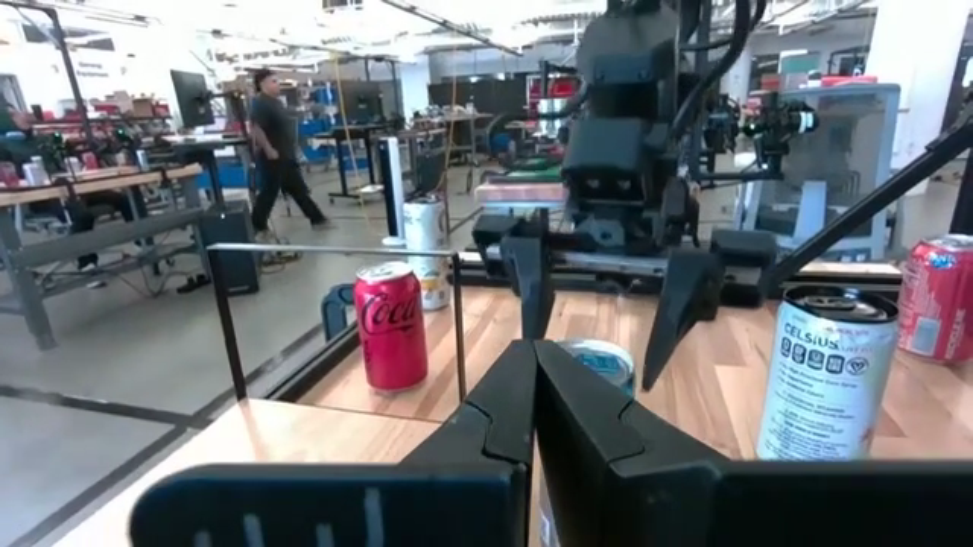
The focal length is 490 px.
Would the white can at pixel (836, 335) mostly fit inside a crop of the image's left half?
No.
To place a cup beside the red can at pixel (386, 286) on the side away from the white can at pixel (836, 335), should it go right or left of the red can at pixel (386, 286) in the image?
Left.
